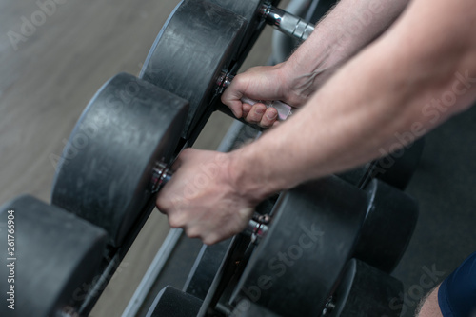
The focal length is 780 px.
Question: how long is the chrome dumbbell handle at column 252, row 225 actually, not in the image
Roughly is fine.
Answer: 14 cm.

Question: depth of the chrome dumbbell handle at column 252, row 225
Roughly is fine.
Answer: 85 cm.

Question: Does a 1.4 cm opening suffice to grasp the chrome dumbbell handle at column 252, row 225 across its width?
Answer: Nope.

